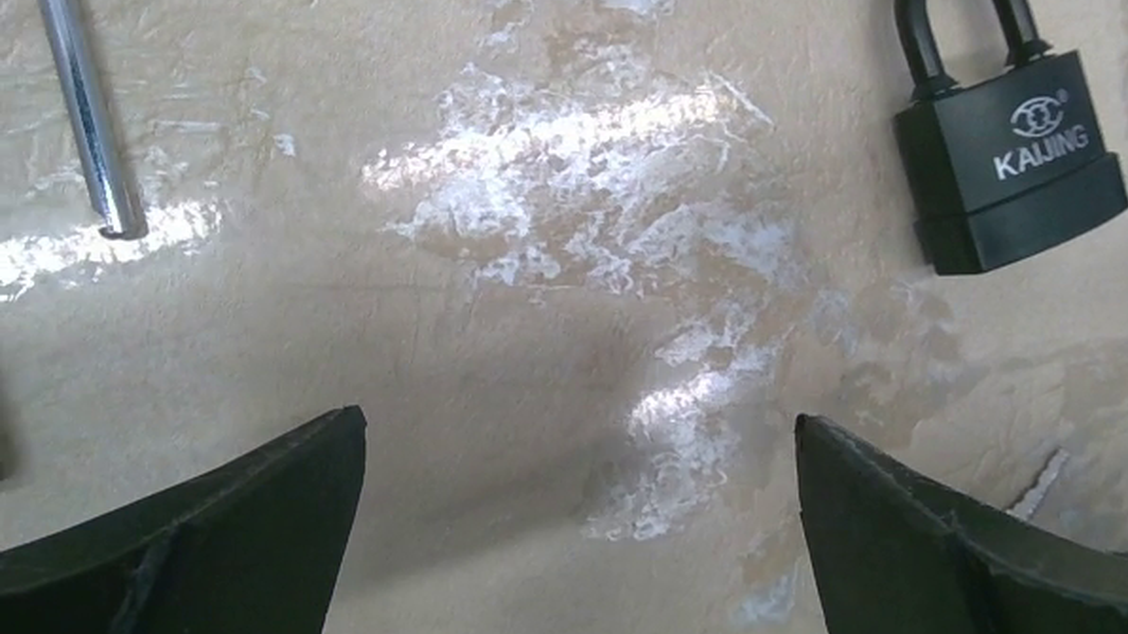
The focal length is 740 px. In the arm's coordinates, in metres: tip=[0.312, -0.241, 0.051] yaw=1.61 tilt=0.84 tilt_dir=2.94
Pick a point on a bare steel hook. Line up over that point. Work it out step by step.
Bare steel hook: pixel (76, 76)
Spot straight below the gripper: (542, 400)
Error right in the picture ≈ -0.098 m
Error up in the picture ≈ 0.072 m
Picture right, in the arm's axes = (cos(yaw), sin(yaw)) = (cos(1.61), sin(1.61)) = (-0.039, 0.999)
Picture up, in the arm's axes = (-sin(yaw), cos(yaw)) = (-0.999, -0.039)
Move = error right × picture right + error up × picture up = -0.098 × (-0.039, 0.999) + 0.072 × (-0.999, -0.039) = (-0.068, -0.101) m
Target = tip + move = (0.312, -0.241) + (-0.068, -0.101) = (0.244, -0.342) m
Distance to move = √((-0.068)² + (-0.101)²) = 0.122 m
Lined up before moving (within 0.02 m)? 0.122 ≥ 0.02, so no
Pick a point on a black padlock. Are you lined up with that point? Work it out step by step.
Black padlock: pixel (1009, 152)
Spot straight below the gripper: (542, 400)
Error right in the picture ≈ 0.119 m
Error up in the picture ≈ 0.064 m
Picture right, in the arm's axes = (cos(yaw), sin(yaw)) = (cos(1.61), sin(1.61)) = (-0.039, 0.999)
Picture up, in the arm's axes = (-sin(yaw), cos(yaw)) = (-0.999, -0.039)
Move = error right × picture right + error up × picture up = 0.119 × (-0.039, 0.999) + 0.064 × (-0.999, -0.039) = (-0.069, 0.116) m
Target = tip + move = (0.312, -0.241) + (-0.069, 0.116) = (0.243, -0.125) m
Distance to move = √((-0.069)² + 0.116²) = 0.135 m
Lined up (within 0.02 m)? 0.135 ≥ 0.02, so no
